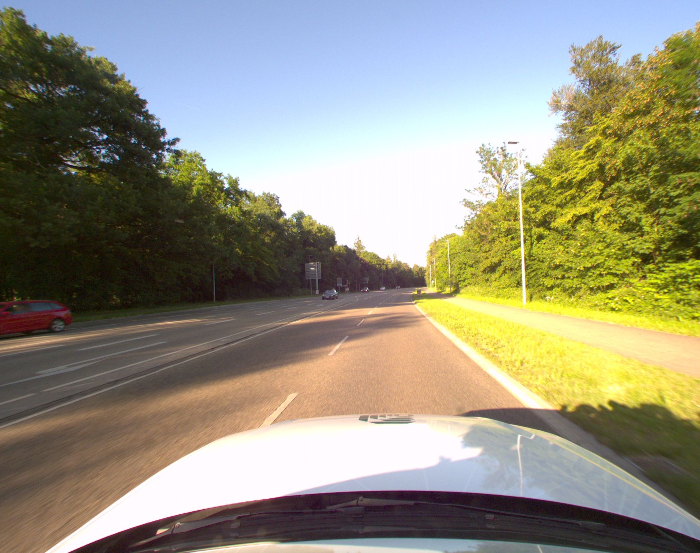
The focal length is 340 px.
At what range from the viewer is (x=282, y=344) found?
32.0ft

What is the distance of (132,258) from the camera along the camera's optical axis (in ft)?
128

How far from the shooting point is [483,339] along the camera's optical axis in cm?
949

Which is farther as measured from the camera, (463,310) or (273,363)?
(463,310)

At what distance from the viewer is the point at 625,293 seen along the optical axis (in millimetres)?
12131

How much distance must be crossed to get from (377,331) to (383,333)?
617 millimetres

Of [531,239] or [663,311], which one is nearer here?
[663,311]

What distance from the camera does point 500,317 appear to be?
48.7 feet

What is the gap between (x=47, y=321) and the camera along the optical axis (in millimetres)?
15846

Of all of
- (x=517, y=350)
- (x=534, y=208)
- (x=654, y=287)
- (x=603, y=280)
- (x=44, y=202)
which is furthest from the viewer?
(x=534, y=208)

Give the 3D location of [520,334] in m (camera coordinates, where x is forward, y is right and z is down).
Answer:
(10.10, 5.42, 1.83)

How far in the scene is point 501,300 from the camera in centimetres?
2433

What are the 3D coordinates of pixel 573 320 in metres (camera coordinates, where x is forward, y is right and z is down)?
(12.10, 8.65, 1.69)

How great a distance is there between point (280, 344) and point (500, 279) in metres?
26.6

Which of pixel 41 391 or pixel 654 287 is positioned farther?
pixel 654 287

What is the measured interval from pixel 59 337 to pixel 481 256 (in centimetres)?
3096

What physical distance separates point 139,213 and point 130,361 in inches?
683

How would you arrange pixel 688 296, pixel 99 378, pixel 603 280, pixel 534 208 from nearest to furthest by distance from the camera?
pixel 99 378 < pixel 688 296 < pixel 603 280 < pixel 534 208

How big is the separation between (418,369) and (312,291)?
70.4 m

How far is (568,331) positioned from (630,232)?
916 centimetres

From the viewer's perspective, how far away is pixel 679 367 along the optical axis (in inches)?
215

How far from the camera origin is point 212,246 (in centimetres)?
2602

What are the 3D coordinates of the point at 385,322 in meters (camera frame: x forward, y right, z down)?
(15.04, 1.69, 2.06)
